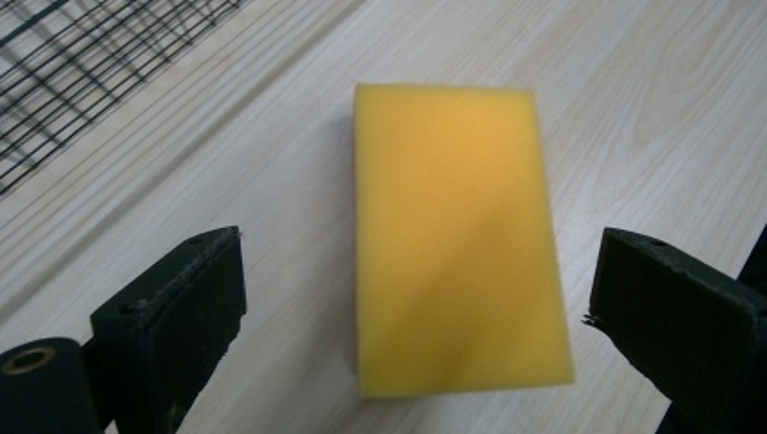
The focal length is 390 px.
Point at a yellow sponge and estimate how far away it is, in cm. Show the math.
Pixel: (462, 331)
Endpoints: (459, 87), (466, 389)
Span in pixels = √((466 - 459)² + (389 - 87)²) = 302 px
True span ≈ 10.6 cm
Distance from the camera = focal length × true span / span in pixels = 390 × 10.6 / 302 = 13.7 cm
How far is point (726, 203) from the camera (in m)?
0.184
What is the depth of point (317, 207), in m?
0.163
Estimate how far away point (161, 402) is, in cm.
6.1
